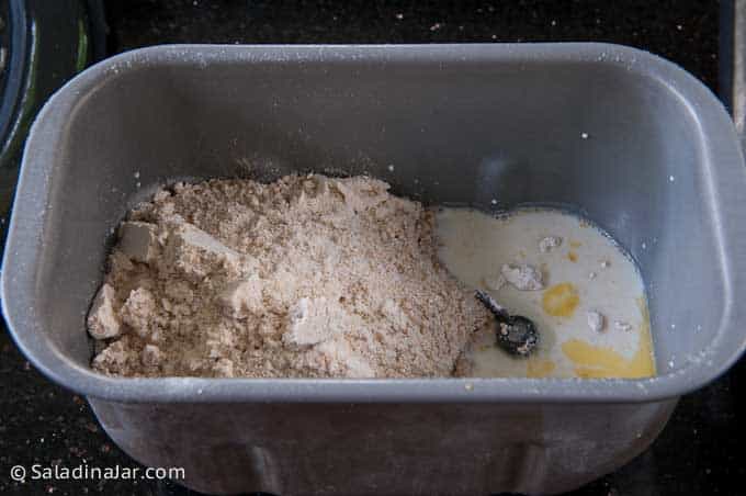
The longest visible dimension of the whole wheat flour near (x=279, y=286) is 14 cm.
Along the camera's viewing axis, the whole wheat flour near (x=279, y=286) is 54 cm out.
